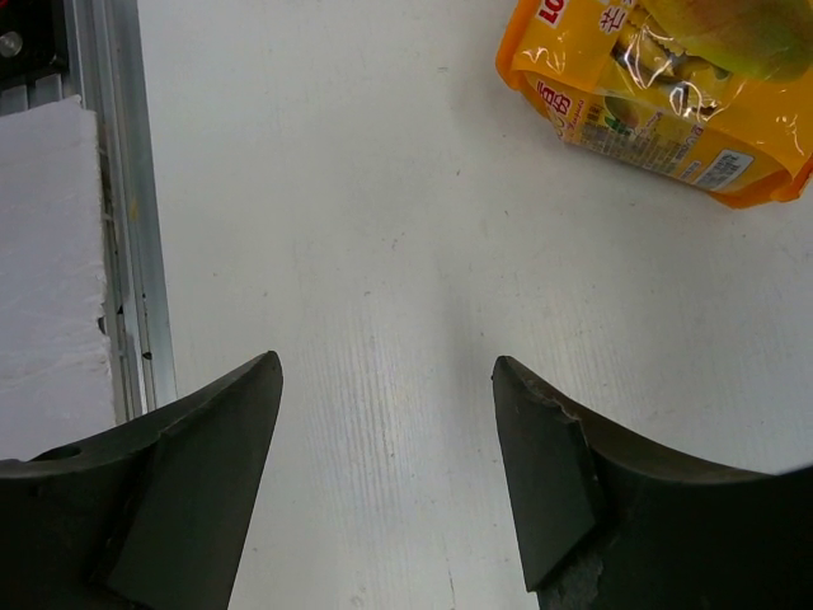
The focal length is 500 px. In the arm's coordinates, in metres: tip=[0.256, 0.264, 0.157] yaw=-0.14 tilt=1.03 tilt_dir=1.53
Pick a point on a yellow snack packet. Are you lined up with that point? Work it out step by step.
Yellow snack packet: pixel (687, 89)
Where the gripper would land if it went straight down: (435, 373)
Gap right in the image ≈ 0.115 m
Gap up in the image ≈ 0.119 m
Image right, in the arm's axes = (cos(yaw), sin(yaw)) = (cos(-0.14), sin(-0.14)) = (0.990, -0.140)
Image up, in the arm's axes = (-sin(yaw), cos(yaw)) = (0.140, 0.990)
Move = gap right × image right + gap up × image up = 0.115 × (0.990, -0.140) + 0.119 × (0.140, 0.990) = (0.131, 0.102) m
Goal = tip + move = (0.256, 0.264) + (0.131, 0.102) = (0.387, 0.366) m
Length of the move = √(0.131² + 0.102²) = 0.166 m
Lined up (within 0.02 m)? 0.166 ≥ 0.02, so no
